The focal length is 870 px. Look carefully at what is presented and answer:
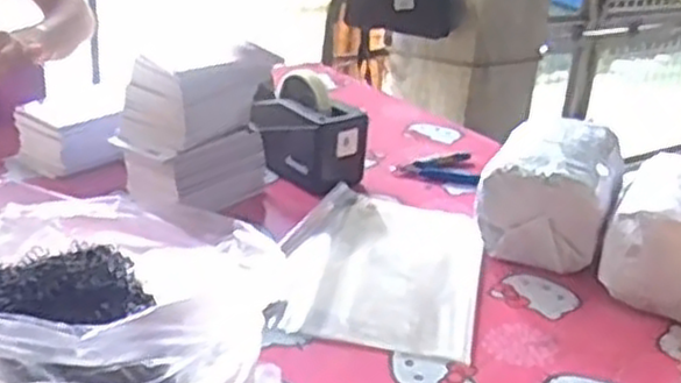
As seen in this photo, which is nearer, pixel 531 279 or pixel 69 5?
pixel 531 279

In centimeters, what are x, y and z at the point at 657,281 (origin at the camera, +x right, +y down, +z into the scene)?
(29.4, 8.3, 80.0)

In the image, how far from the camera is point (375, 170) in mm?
1107

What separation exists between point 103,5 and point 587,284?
1362mm

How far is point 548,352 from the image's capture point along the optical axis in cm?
76.3

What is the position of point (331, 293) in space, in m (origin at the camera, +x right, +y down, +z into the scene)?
(-0.009, 0.096, 0.819)

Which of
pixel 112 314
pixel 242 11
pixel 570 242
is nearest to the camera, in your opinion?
pixel 112 314

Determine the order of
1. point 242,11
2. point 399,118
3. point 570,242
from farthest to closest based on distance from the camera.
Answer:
point 242,11, point 399,118, point 570,242

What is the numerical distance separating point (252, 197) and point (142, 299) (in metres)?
0.428

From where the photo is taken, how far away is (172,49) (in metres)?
2.031

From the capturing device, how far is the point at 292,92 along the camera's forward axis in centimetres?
103.8

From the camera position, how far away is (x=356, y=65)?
2.408 meters

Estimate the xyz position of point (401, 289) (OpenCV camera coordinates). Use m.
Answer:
(0.058, 0.093, 0.830)

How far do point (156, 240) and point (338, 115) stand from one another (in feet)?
1.235

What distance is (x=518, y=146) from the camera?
36.63 inches

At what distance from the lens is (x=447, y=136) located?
1249 mm

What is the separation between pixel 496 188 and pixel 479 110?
141.6cm

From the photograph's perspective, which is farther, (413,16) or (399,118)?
(413,16)

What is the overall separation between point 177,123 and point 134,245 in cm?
21.6

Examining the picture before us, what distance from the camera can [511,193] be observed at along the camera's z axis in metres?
0.873

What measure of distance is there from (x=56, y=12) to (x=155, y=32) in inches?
25.58

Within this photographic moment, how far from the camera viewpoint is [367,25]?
90.59 inches

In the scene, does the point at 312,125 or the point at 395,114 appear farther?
the point at 395,114
